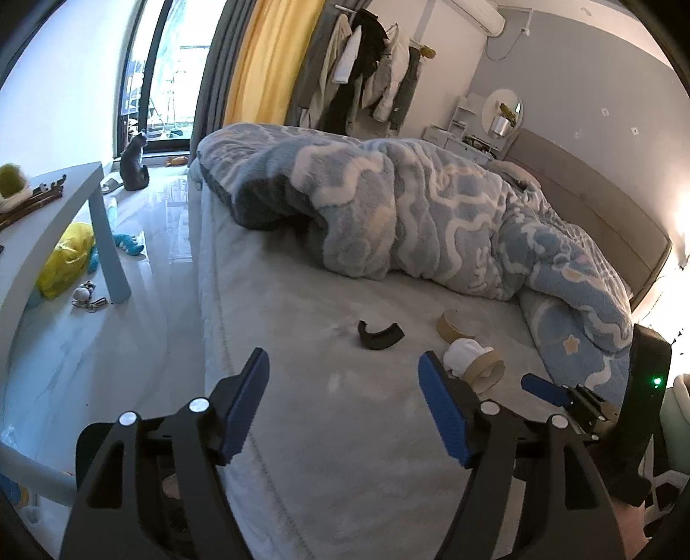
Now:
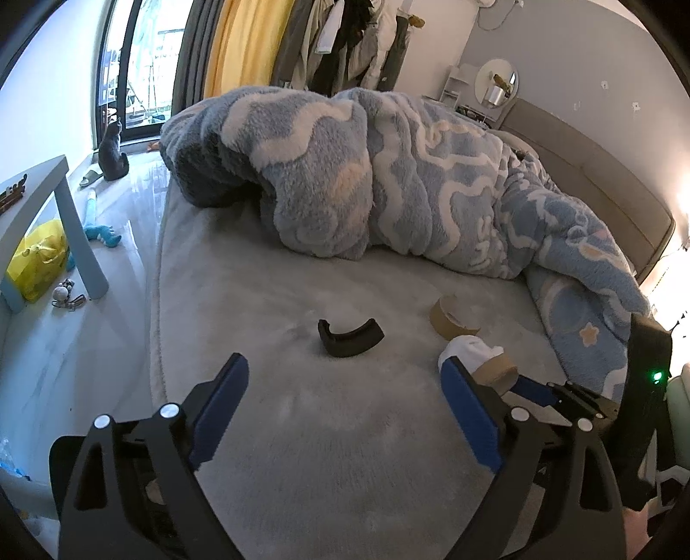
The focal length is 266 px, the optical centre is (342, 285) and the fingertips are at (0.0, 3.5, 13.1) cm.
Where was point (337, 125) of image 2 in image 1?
[374, 176]
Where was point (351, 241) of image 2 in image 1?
[377, 266]
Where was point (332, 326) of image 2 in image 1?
[368, 326]
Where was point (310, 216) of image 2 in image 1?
[351, 245]
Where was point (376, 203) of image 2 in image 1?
[397, 236]
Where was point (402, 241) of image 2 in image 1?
[416, 266]
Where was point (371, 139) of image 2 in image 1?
[396, 185]
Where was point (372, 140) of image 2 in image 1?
[396, 186]
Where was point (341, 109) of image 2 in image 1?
[376, 162]
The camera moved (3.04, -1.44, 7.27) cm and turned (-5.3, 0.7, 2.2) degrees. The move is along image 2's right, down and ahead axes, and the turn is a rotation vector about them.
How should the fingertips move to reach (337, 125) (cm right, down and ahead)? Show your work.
Same point in image 1: (374, 176)
Lens distortion: too large to triangulate
Depth: about 18.7 cm
Right of the camera: about -0.5 cm
Down from the camera: about -13.0 cm
From the fingertips = (right, down, depth) - fingertips = (-0.5, -13.0, 18.7) - (0.0, 3.5, 13.1) = (-0.5, -16.5, 5.6) cm
Between the fingers? no
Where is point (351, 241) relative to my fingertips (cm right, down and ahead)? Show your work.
Same point in image 1: (377, 266)
Lens distortion: small
Corrected for the turn = (377, 266) rotated by (5.3, -0.7, -2.2) degrees = (373, 240)
Shift in x = 373 - 351 = 22 px
Pixels from centre = 373 - 342 = 31 px
Depth = (focal length * move right - pixels from centre * move ahead) / shift = (266 * 3.04 - 31 * 7.27) / 22 = (808.64 - 225.37) / 22 = 583.27 / 22 = 26.5 cm
Right of the camera = (x - centre x) * depth / focal length = (351 - 342) * 26.5 / 266 = 0.9 cm
Down from the camera = (y - centre y) * depth / focal length = (241 - 285) * 26.5 / 266 = -4.4 cm
From the fingertips = (right, down, depth) - fingertips = (0.9, -4.4, 26.5) - (0.0, 3.5, 13.1) = (0.9, -7.9, 13.4) cm
Between the fingers? no
